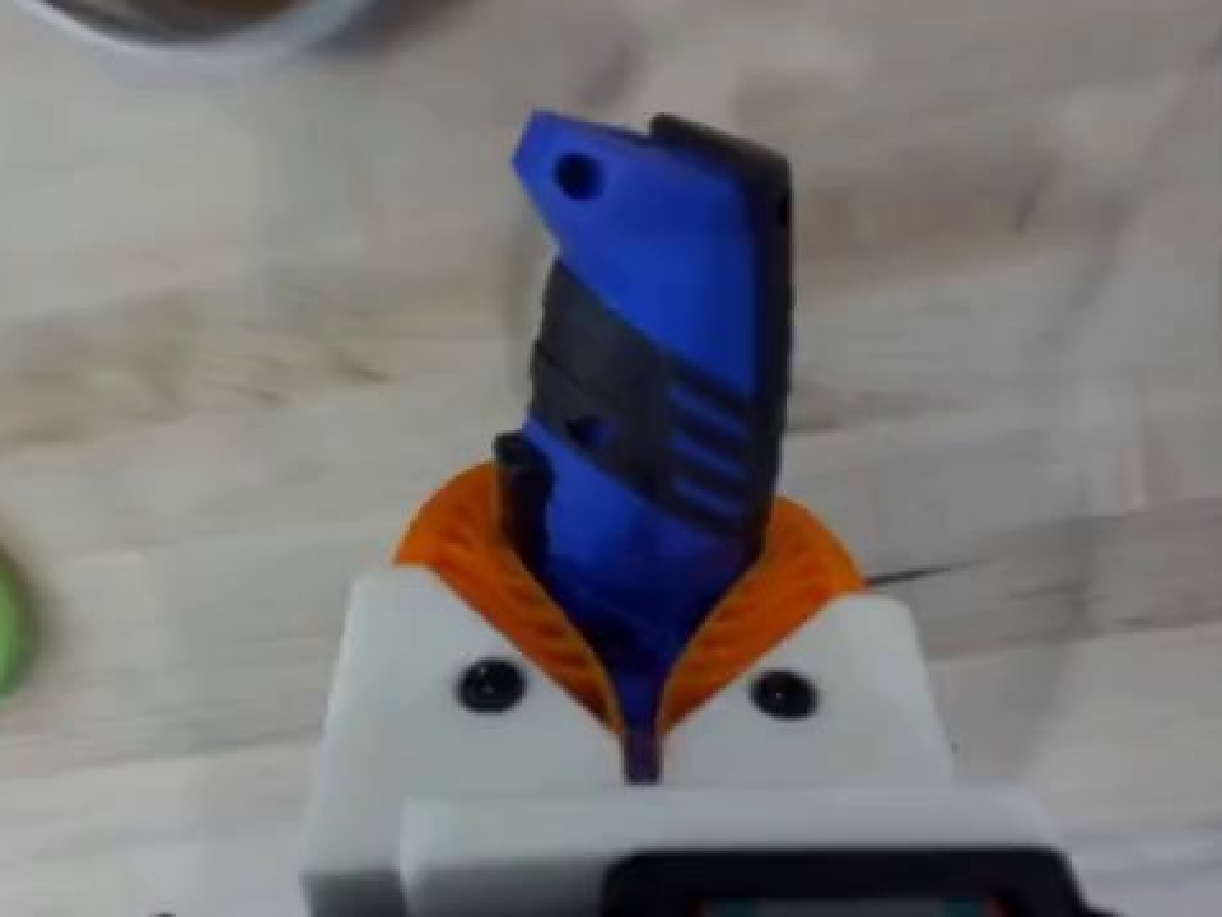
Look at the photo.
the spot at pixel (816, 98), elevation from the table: 0 cm
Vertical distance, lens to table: 33 cm
